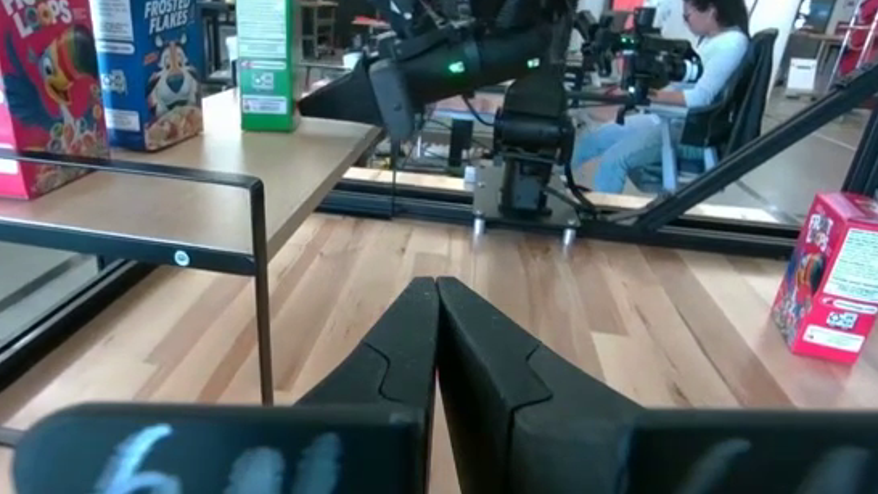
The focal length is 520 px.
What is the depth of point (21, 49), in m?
0.251
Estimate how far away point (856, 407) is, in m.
0.376
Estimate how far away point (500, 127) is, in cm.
60.2
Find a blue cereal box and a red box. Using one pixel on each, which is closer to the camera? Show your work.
Blue cereal box: pixel (148, 32), depth ≈ 33.3 cm
Red box: pixel (845, 263), depth ≈ 39.6 cm
Depths: 33.3 < 39.6
Closer to the camera: blue cereal box
